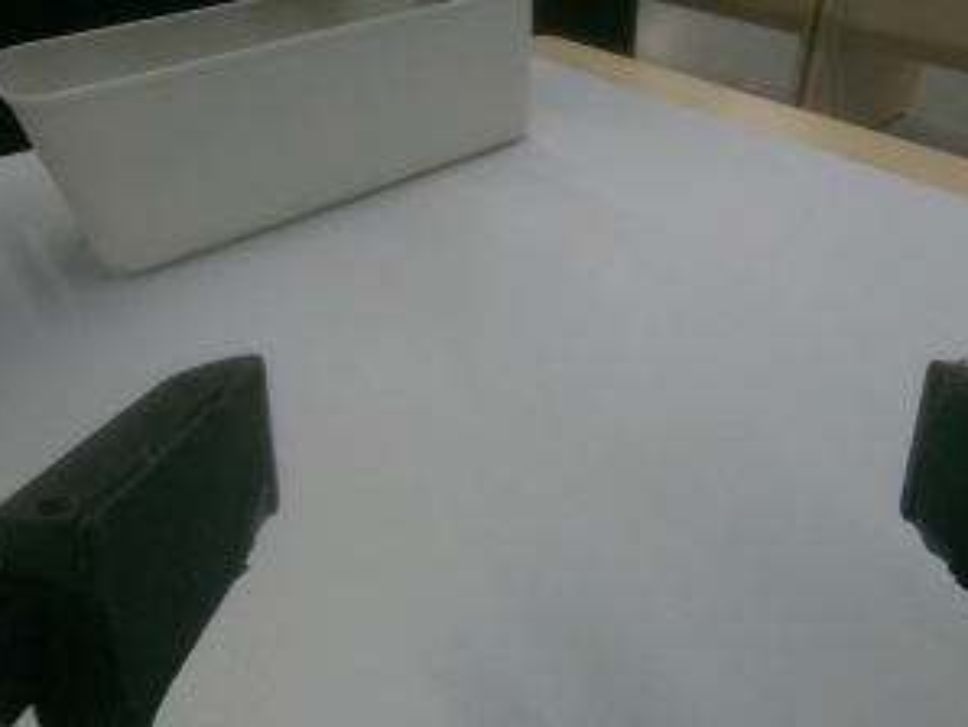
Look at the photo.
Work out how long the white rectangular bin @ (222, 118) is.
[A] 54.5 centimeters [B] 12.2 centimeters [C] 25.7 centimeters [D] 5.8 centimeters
[C]
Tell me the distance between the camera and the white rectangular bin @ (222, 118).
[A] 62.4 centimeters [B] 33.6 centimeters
[B]
